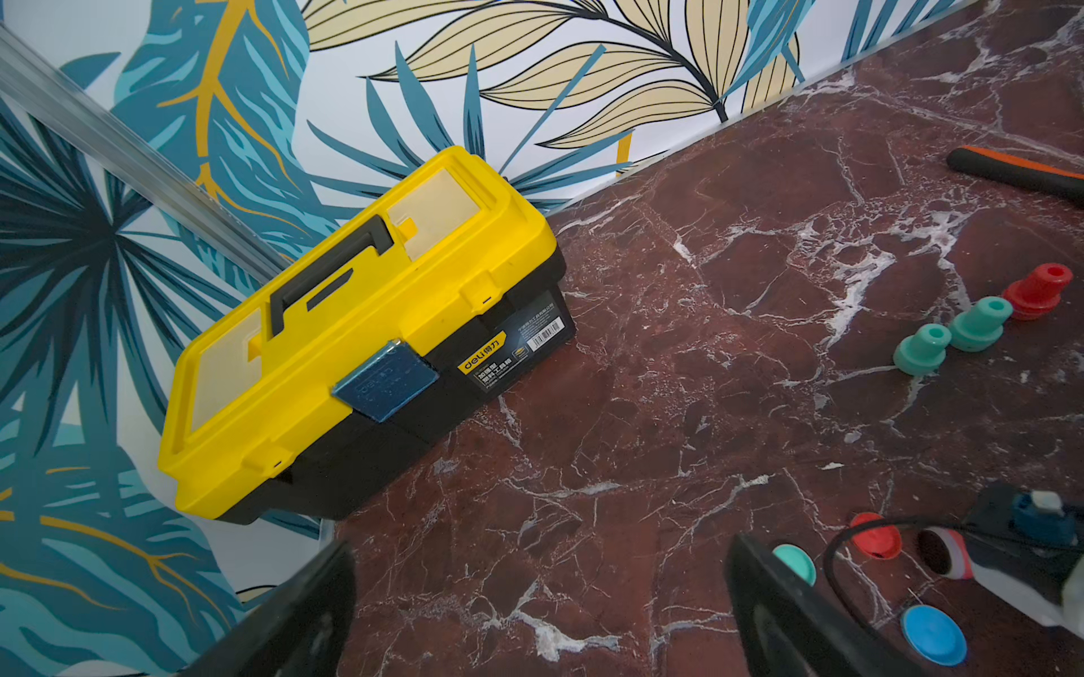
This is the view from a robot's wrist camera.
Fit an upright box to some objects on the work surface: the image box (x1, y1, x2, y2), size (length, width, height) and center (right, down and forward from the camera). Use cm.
green plastic stopper: [893, 323, 951, 376]; [2.6, 2.3, 3.8]; [28.7, 1.0, 28.7] cm

